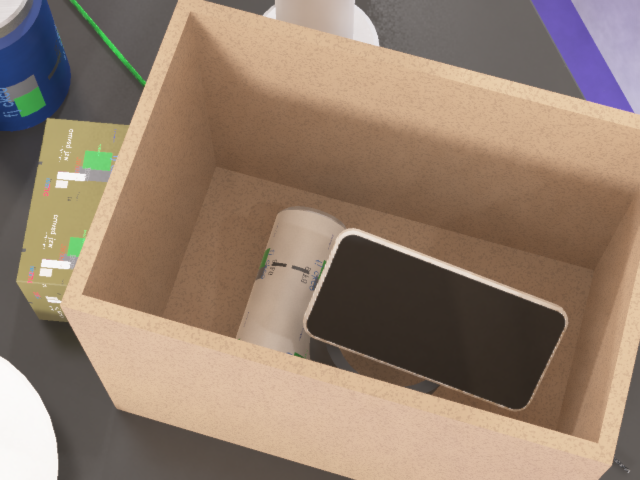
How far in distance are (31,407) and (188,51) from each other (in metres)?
0.264

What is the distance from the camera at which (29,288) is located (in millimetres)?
889

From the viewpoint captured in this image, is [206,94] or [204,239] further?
[204,239]

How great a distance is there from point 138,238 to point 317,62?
15.0cm

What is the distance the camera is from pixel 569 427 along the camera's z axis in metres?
0.845

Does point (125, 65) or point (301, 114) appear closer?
point (301, 114)

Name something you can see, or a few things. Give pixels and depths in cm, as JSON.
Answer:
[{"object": "phone", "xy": [434, 320], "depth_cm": 83.6}]

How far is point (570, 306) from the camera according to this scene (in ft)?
3.127

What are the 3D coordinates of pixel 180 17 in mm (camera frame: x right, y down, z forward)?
(-81, -129, 789)

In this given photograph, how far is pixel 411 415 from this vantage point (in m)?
0.719

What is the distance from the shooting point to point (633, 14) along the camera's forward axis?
1.638 meters

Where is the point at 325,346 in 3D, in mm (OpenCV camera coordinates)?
(3, 67, 851)

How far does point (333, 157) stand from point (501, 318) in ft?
0.549

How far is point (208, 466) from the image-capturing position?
914 millimetres

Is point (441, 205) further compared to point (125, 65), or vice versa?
point (125, 65)

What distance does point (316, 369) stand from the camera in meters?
0.711

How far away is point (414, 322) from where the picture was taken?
0.836m

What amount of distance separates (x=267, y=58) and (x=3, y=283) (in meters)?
0.279
